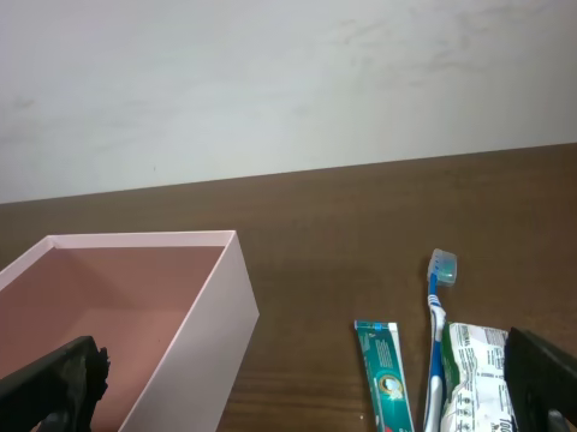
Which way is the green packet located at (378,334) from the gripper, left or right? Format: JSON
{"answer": "right"}

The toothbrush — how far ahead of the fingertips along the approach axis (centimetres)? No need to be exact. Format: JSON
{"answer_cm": 23}

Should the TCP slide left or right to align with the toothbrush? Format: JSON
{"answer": "right"}

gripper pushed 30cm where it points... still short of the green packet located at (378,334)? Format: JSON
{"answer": false}

